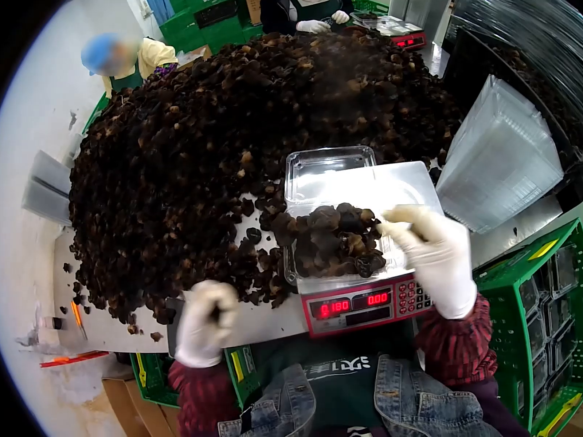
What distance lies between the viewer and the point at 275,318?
450 mm

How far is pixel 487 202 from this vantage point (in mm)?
322

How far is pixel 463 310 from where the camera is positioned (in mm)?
158

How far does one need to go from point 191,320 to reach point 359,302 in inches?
11.26

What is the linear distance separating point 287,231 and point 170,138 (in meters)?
0.396

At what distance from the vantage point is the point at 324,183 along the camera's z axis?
0.436 metres

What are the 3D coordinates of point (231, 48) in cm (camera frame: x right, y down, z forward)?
(-19.6, -49.5, 49.9)

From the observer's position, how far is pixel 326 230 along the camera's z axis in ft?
1.075

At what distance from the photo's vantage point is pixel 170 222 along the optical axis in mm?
546

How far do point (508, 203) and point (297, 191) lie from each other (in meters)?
0.429

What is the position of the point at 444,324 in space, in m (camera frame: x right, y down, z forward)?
(0.168, 0.119, 0.186)

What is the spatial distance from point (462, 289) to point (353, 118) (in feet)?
1.428

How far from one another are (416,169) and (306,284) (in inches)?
12.49

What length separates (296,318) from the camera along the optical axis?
44.0 centimetres

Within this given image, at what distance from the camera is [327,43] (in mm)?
435

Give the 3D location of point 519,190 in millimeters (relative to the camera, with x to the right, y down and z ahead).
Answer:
(394, -59, 235)

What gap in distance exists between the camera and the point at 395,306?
1.206ft
